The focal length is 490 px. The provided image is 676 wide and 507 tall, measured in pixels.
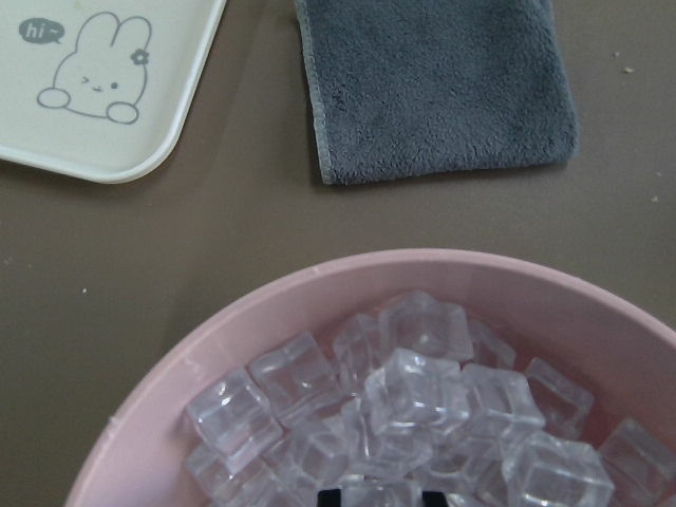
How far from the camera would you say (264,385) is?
0.568 feet

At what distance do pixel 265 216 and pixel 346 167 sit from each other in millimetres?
48

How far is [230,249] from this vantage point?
0.797ft

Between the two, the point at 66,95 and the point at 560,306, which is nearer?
the point at 560,306

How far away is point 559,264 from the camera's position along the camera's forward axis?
22.9 centimetres

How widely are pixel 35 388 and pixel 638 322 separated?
0.845 ft

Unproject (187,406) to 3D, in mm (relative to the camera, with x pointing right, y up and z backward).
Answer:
(-50, -51, -161)

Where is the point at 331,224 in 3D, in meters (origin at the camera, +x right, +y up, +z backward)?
(-0.004, 0.014, -0.241)

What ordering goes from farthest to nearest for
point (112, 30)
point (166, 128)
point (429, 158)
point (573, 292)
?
point (112, 30) > point (166, 128) > point (429, 158) > point (573, 292)

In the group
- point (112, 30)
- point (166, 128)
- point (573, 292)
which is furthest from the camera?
point (112, 30)

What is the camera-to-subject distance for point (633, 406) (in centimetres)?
15.9

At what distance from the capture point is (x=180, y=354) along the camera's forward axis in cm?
14.5

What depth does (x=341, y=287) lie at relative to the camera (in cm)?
16.2

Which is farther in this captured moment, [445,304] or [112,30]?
[112,30]

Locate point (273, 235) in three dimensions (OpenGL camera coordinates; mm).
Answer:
(-33, 8, -243)

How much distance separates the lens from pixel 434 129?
0.767ft

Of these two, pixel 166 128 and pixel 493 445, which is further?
pixel 166 128

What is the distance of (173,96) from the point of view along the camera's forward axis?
260mm

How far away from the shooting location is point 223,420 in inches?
6.58

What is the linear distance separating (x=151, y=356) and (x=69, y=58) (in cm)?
17.3

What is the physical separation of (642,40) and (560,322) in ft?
0.58

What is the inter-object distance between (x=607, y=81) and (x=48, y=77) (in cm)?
29.8

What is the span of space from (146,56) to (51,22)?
0.06m
